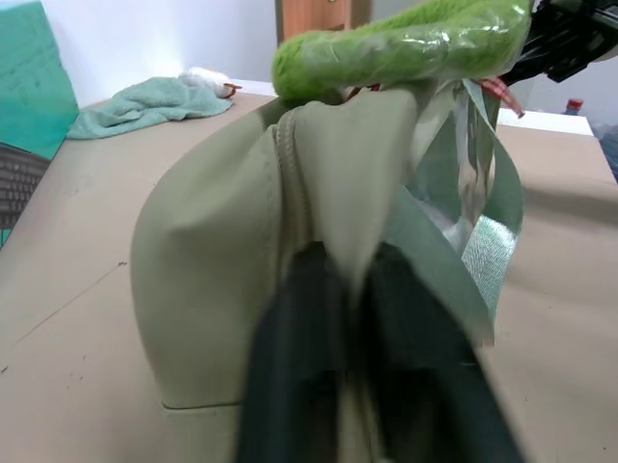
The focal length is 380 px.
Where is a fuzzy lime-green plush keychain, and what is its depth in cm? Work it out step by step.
Location: (445, 39)
Edges: (272, 66), (527, 28)
Span in pixels = sqrt((527 - 272)^2 + (66 - 28)^2) = 258 px
Physical span ≈ 7.7 cm
Distance = focal length * physical span / span in pixels = 380 * 7.7 / 258 = 11.3 cm
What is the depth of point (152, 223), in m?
0.100
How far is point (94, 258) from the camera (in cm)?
32.1
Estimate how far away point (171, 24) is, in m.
0.793
